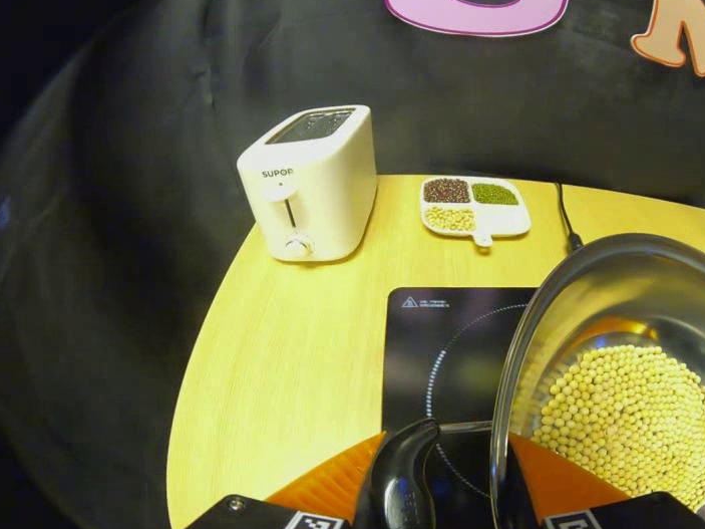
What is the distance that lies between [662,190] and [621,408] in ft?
1.878

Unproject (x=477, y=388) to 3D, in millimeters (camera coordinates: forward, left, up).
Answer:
(201, -86, -102)

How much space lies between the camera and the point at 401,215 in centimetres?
43.5

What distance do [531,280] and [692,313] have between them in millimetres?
193

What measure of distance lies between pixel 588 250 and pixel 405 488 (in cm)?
15.3

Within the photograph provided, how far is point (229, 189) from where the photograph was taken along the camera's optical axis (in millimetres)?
619

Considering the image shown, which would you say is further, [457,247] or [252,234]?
[252,234]

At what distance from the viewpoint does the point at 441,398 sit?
0.667ft

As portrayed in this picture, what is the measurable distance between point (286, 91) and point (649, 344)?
0.612 meters

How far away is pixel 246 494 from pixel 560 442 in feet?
0.847

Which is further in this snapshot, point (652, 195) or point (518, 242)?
point (652, 195)

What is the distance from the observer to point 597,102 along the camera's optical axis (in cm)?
33.3

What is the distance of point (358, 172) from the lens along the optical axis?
0.357 meters

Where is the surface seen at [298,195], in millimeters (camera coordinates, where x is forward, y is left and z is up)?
(313, 57, 78)

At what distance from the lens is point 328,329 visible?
0.315 meters

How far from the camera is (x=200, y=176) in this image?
58.7 centimetres

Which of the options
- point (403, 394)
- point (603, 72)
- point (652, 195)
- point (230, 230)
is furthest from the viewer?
point (230, 230)

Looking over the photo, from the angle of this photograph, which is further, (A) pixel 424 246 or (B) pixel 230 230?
(B) pixel 230 230

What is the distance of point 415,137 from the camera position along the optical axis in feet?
1.608

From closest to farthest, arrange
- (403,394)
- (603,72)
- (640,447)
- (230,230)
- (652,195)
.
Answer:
1. (640,447)
2. (403,394)
3. (603,72)
4. (652,195)
5. (230,230)

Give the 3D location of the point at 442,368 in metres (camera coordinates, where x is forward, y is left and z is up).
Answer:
(0.219, -0.064, -0.088)

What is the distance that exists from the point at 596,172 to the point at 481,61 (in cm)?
30.2

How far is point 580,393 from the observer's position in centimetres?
14.7
